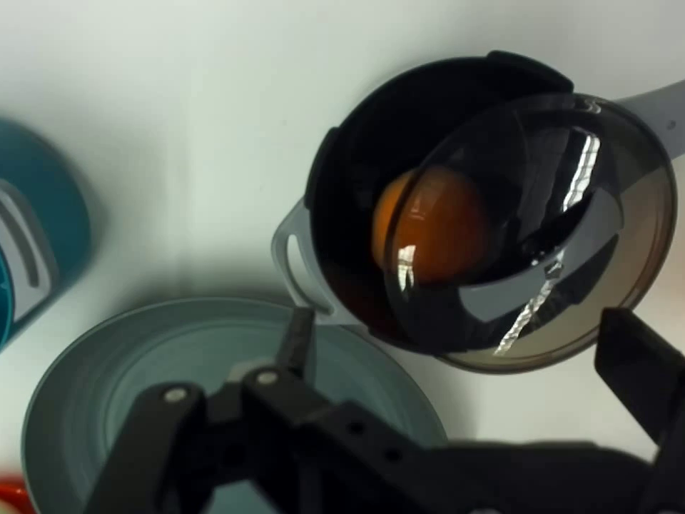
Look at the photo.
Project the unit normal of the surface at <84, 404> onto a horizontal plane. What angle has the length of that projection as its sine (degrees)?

27°.

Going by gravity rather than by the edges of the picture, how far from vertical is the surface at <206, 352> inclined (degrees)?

81°.

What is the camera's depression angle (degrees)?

68°.

